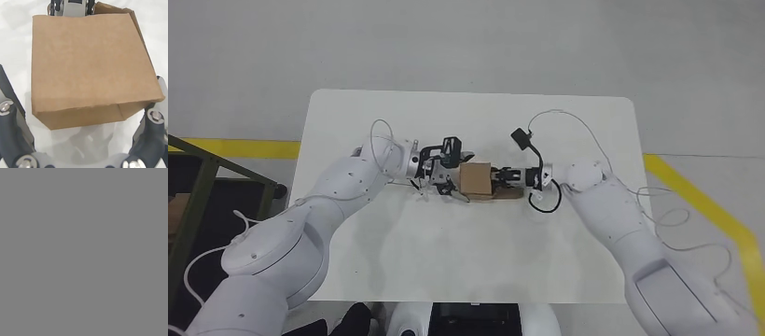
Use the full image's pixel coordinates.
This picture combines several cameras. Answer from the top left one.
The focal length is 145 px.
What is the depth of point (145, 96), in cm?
8.6
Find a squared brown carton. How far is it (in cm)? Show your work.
Location: (90, 66)
Edges: (31, 73), (153, 69)
Span in the image = √((153 - 31)² + (73 - 69)²) = 122 px
True span ≈ 7.9 cm
Distance = focal length · true span / span in the image = 145 · 7.9 / 122 = 9.4 cm
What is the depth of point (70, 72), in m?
0.089
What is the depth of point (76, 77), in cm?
8.7
